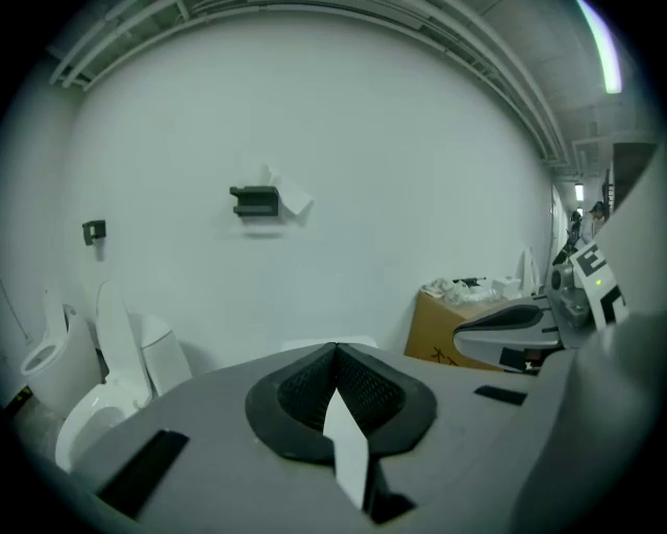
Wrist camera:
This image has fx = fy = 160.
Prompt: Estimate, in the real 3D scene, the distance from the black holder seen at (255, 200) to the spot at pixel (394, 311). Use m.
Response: 0.833

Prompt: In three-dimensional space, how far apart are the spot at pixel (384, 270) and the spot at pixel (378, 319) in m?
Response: 0.263

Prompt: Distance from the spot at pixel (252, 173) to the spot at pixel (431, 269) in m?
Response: 0.970

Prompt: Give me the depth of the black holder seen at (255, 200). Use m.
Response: 0.549

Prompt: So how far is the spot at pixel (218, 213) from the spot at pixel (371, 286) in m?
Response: 0.749

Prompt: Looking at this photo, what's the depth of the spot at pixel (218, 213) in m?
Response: 0.544

